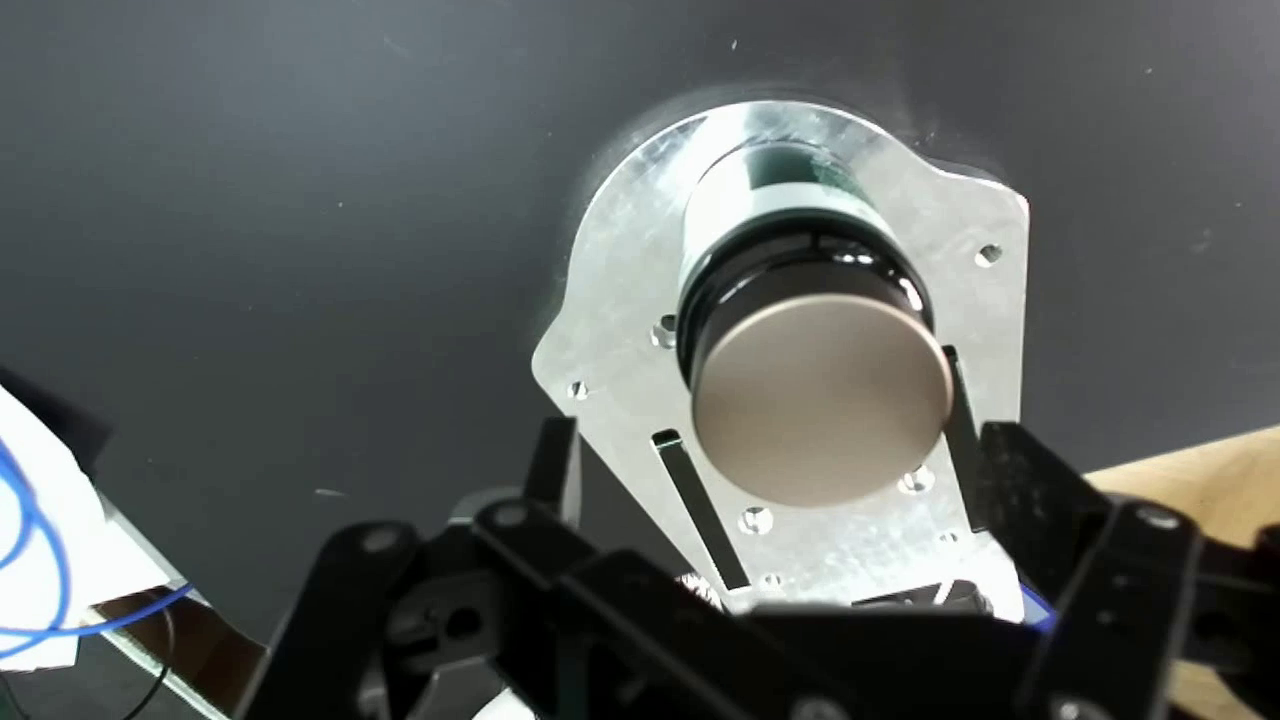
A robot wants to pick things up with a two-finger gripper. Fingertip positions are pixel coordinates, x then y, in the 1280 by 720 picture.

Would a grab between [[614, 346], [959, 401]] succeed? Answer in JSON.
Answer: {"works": true}

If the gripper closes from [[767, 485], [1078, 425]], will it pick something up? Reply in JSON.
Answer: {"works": false, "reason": "slips"}

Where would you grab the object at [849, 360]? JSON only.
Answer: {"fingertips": [[637, 374], [962, 297]]}

